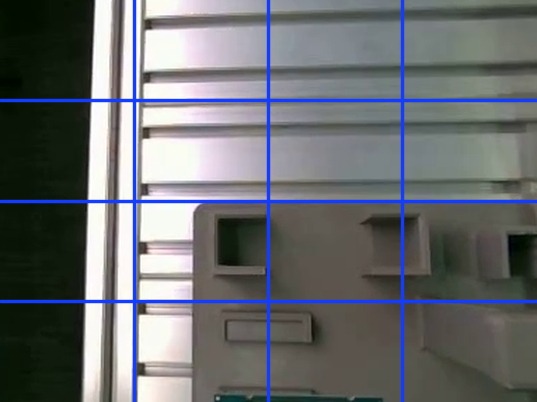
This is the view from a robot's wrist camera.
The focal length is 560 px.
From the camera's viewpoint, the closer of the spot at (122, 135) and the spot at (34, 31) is the spot at (122, 135).
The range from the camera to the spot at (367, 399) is 6.5 inches.
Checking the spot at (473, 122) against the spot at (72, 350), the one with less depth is the spot at (473, 122).
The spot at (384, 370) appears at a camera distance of 14.3 inches.
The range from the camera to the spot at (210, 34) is 15.1 inches.
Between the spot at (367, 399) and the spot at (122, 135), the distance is 10.3 inches.
